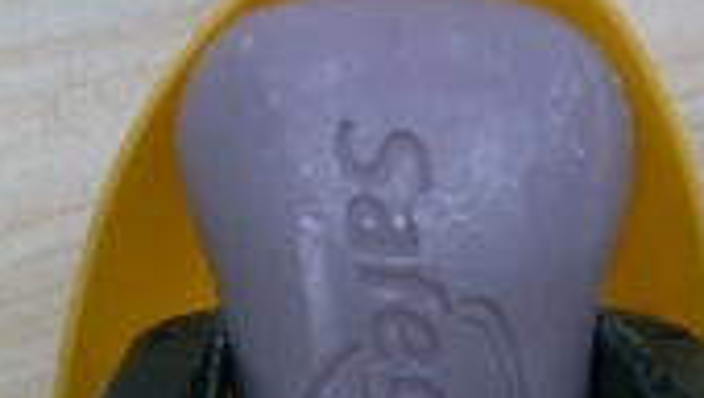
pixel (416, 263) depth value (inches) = 3.3
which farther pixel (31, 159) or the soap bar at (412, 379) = pixel (31, 159)
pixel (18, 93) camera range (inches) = 6.2
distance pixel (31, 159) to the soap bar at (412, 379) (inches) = 3.9
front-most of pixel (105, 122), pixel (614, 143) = pixel (614, 143)
